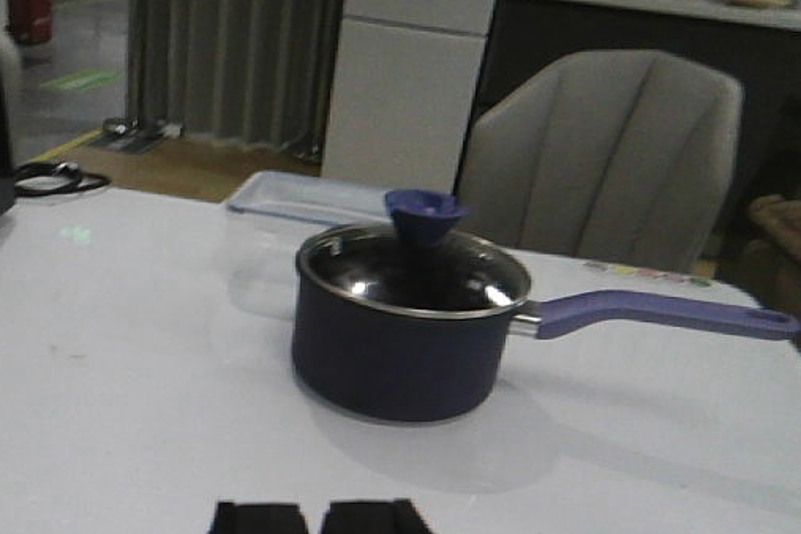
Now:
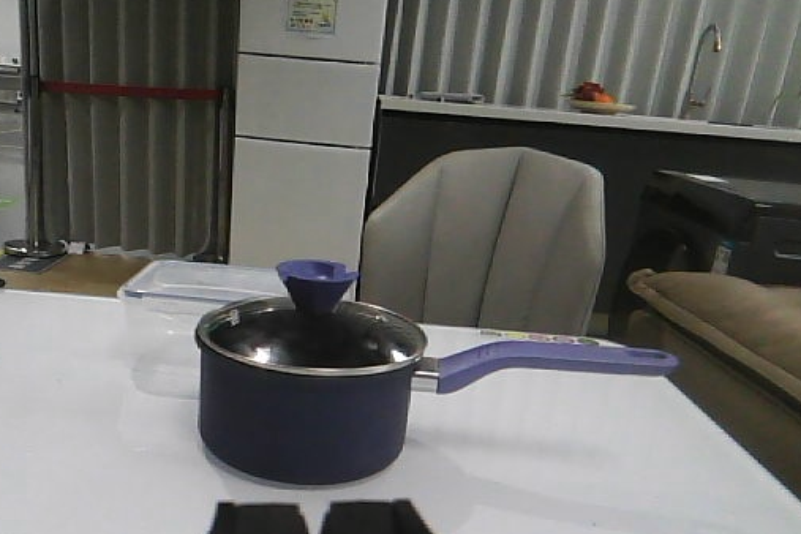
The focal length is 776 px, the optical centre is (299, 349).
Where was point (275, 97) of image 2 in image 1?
out of view
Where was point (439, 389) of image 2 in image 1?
[539, 335]
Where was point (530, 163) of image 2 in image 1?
[661, 71]
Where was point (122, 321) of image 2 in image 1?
[222, 231]
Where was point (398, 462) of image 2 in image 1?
[488, 404]
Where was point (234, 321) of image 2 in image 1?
[336, 250]
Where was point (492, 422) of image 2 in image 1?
[589, 367]
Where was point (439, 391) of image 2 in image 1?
[539, 336]
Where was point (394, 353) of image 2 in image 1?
[496, 295]
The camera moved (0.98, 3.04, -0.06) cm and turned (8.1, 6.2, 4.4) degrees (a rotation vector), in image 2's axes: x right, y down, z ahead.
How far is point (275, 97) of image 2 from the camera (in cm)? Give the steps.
Same point in image 1: out of view, so can't triangulate
Estimated depth ≈ 324.0 cm
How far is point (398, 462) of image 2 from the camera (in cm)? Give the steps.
Same point in image 1: (488, 404)
Lens distortion: small
Corrected for the turn = (488, 404) rotated by (-8.1, -6.2, -4.4) degrees = (411, 502)
Parallax in y = 502 − 462 = 40 px
Pixels from centre = 502 − 349 = 153 px
Depth = (focal length × move down − pixels from centre × move ahead) / parallax = (776 × 3.04 − 153 × (-0.06)) / 40 = (2359.04 − (-9.18)) / 40 = 2368.22 / 40 = 59.2 cm
